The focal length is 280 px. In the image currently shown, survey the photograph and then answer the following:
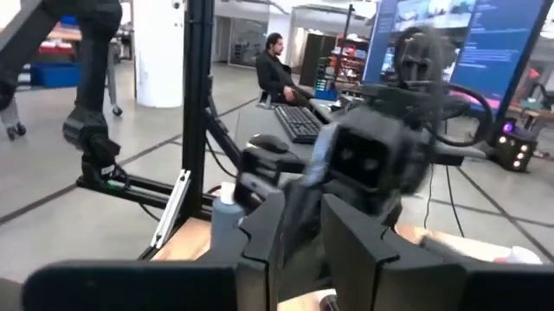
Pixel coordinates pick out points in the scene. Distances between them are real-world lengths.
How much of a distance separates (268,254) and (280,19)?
17.388 ft

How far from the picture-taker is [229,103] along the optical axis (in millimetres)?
4295

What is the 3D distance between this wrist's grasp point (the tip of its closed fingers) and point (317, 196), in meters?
0.088

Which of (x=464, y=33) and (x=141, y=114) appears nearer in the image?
(x=464, y=33)

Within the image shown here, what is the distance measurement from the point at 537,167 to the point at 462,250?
5.092 metres

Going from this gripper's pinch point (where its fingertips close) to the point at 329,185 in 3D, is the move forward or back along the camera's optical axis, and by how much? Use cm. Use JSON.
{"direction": "forward", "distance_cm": 10.2}

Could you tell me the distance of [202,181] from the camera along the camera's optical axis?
577mm

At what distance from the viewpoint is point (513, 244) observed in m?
2.234

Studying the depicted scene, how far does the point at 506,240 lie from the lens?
2.275 m

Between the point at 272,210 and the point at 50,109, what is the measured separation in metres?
4.567

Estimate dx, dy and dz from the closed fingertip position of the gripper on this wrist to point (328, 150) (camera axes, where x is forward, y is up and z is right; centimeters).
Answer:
(10.4, 2.3, 2.8)

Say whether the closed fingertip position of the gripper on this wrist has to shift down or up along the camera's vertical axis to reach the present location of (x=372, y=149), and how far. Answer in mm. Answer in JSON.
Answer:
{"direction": "up", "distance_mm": 23}

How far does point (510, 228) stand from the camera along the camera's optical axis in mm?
2456

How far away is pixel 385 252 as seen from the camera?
6.3cm

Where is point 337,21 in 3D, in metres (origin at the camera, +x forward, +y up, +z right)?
(4.569, 2.209, 0.977)

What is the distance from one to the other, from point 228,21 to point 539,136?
17.633ft

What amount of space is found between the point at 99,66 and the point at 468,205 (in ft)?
10.530

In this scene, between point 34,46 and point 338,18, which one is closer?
point 34,46

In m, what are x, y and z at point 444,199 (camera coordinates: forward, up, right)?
(2.808, -0.437, 1.679)

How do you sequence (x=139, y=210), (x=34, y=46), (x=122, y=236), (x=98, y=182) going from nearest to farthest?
(x=34, y=46)
(x=98, y=182)
(x=122, y=236)
(x=139, y=210)

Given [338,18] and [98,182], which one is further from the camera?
[338,18]

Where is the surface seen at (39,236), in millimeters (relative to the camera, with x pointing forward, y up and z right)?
(1585, -454, -1349)

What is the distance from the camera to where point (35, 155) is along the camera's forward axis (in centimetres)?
241.8

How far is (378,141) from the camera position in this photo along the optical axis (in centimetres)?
18.9

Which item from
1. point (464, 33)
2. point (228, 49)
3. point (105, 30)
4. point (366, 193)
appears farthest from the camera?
point (228, 49)

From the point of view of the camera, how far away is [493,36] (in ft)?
2.188

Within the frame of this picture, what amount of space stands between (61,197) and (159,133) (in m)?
1.532
